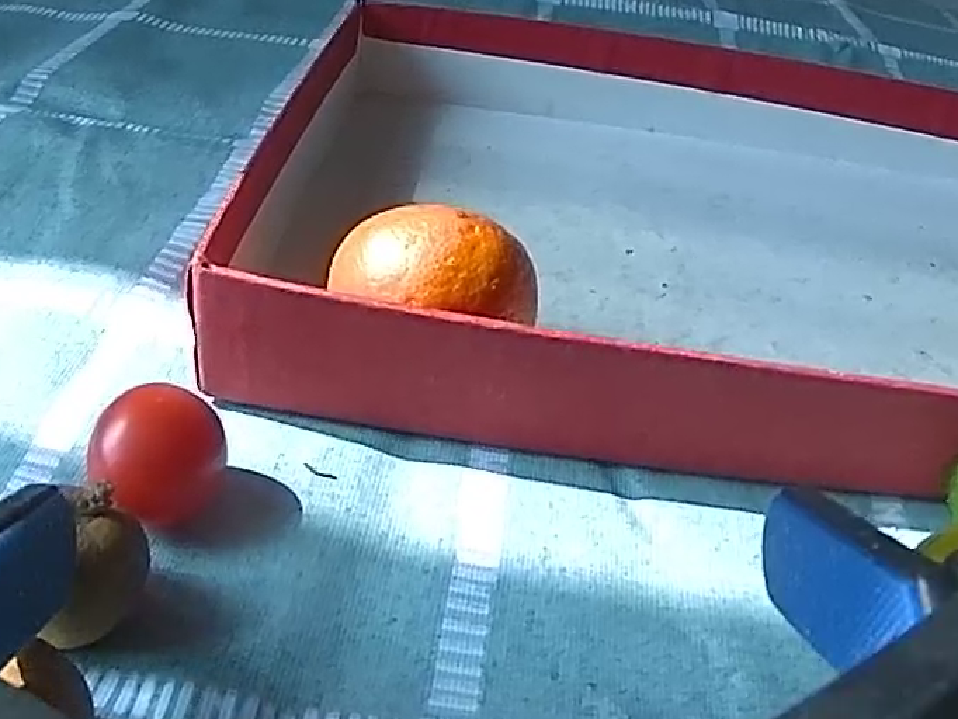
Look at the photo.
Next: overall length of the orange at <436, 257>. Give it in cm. 4.0 cm
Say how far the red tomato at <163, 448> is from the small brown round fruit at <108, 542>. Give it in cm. 2.8 cm
